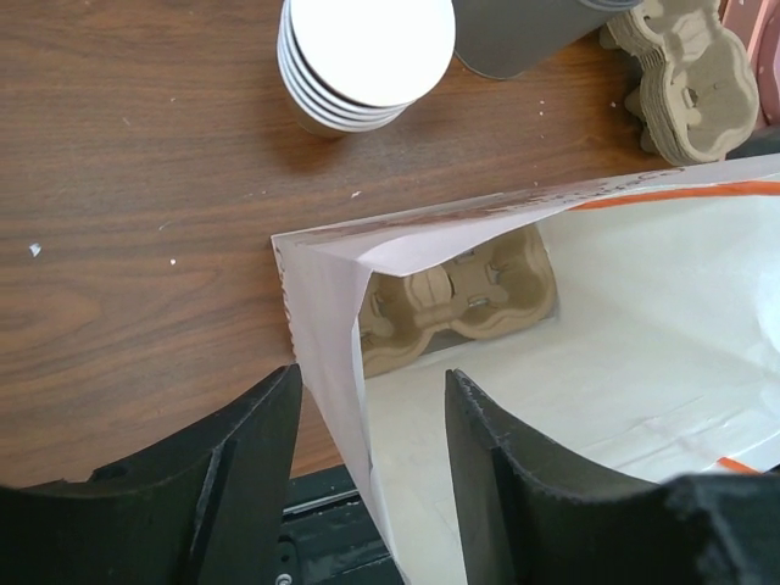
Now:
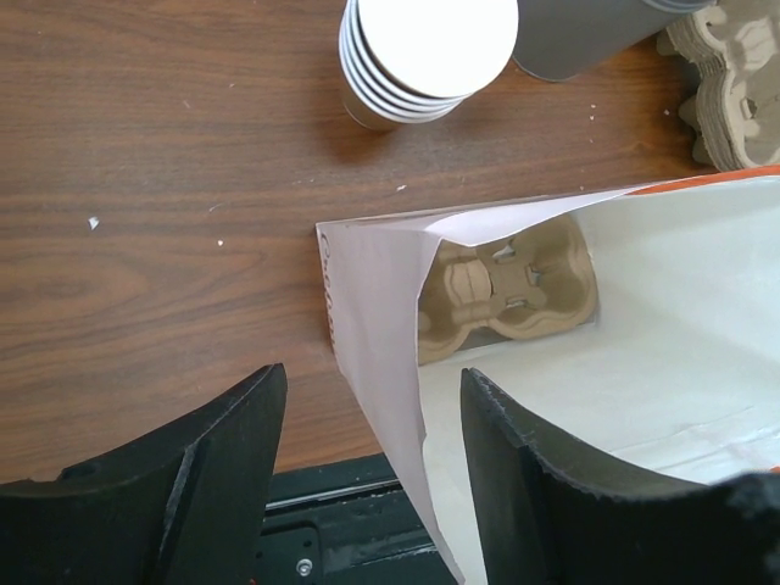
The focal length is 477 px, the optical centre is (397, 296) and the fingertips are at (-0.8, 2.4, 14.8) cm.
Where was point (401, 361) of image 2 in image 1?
[349, 380]
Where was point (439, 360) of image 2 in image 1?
[403, 366]
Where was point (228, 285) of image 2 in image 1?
[184, 305]
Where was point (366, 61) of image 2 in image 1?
[306, 76]
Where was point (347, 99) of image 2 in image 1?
[294, 110]
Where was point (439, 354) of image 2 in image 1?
[403, 359]
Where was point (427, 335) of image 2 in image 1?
[390, 341]
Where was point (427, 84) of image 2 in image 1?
[368, 95]
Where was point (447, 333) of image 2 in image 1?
[411, 337]
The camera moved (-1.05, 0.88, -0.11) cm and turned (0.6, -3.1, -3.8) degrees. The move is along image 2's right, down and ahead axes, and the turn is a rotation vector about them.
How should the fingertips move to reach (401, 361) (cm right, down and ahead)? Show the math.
Same point in image 1: (349, 380)
Lens distortion: small
Without the rotation = (349, 380) rotated by (-0.6, 3.1, 3.8) degrees = (369, 382)
Disparity in x = 369 - 401 = -32 px
Pixels from centre = 369 - 397 = -28 px
Depth = (focal length * move right - pixels from centre * move ahead) / disparity = (477 * (-1.05) - (-28) * (-0.11)) / (-32) = (-500.85 - 3.08) / (-32) = -503.93 / (-32) = 15.7 cm
Right of the camera = (x - centre x) * depth / focal length = (401 - 397) * 15.7 / 477 = 0.1 cm
Down from the camera = (y - centre y) * depth / focal length = (361 - 296) * 15.7 / 477 = 2.1 cm
Offset = (right, down, depth) - fingertips = (0.1, 2.1, 15.7) - (-0.8, 2.4, 14.8) = (0.9, -0.3, 0.9) cm
Is that point where the fingertips would close? maybe
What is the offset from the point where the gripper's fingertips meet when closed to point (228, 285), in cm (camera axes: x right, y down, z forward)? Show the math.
Same point in image 1: (184, 305)
Lens distortion: small
Without the rotation = (184, 305) rotated by (-0.6, 3.1, 3.8) degrees = (214, 297)
Disparity in x = 214 - 228 = -14 px
Pixels from centre = 214 - 397 = -183 px
Depth = (focal length * move right - pixels from centre * move ahead) / disparity = (477 * (-1.05) - (-183) * (-0.11)) / (-14) = (-500.85 - 20.13) / (-14) = -520.98 / (-14) = 37.2 cm
Right of the camera = (x - centre x) * depth / focal length = (228 - 397) * 37.2 / 477 = -13.2 cm
Down from the camera = (y - centre y) * depth / focal length = (285 - 296) * 37.2 / 477 = -0.9 cm
Offset = (right, down, depth) - fingertips = (-13.2, -0.9, 37.2) - (-0.8, 2.4, 14.8) = (-12.4, -3.3, 22.4) cm
Is that point where the fingertips would close? no
